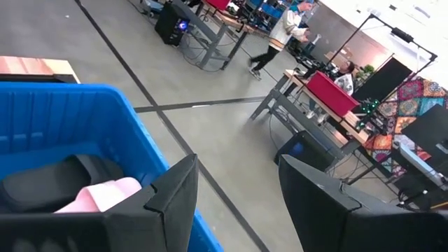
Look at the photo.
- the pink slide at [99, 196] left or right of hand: left
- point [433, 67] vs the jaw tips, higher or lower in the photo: higher
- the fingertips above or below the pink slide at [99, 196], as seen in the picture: above
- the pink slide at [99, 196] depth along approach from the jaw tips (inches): 11.0
